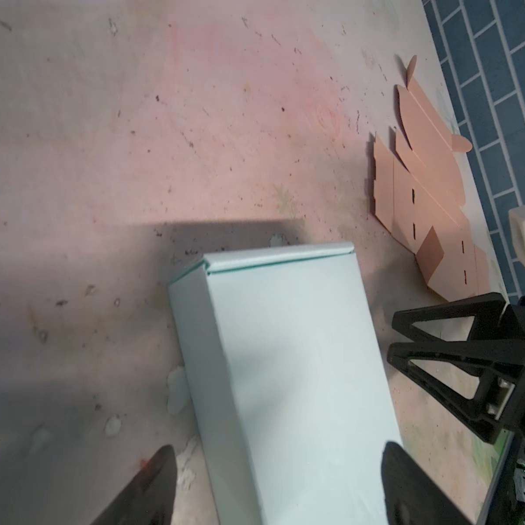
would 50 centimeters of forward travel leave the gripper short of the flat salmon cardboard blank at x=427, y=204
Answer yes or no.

no

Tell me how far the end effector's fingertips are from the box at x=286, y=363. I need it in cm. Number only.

4.2

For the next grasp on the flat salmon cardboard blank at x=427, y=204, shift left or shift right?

right

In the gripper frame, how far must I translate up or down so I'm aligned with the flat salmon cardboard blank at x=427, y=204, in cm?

up: 0.5

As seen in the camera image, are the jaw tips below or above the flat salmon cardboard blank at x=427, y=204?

below

